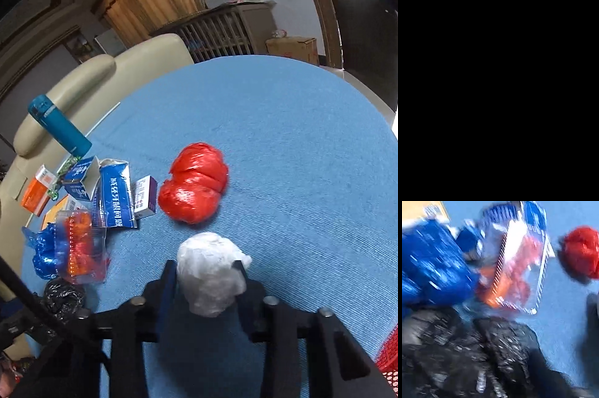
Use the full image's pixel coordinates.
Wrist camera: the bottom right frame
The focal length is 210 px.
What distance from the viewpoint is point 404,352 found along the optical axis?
4.20 inches

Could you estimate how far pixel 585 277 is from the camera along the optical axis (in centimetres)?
26.9

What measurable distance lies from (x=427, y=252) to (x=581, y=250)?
0.612 feet

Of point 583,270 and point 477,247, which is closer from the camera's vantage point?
point 477,247

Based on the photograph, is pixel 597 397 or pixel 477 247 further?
pixel 597 397

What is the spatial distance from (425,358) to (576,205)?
1.253 feet

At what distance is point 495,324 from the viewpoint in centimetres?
12.8

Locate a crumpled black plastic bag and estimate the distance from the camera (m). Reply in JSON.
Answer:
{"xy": [461, 375], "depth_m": 0.101}

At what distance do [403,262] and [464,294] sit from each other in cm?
4.8

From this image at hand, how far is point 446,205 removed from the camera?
240 millimetres

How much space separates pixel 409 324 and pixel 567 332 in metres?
0.158

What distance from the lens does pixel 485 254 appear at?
0.544 ft

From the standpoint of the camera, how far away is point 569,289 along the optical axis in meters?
0.246

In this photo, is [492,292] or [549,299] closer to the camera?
[492,292]

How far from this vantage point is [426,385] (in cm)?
9.9

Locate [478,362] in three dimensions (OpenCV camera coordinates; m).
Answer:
(-0.011, 0.033, 0.107)

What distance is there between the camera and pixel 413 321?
0.432 ft

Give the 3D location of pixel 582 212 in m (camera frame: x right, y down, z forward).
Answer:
(0.164, -0.160, 0.358)
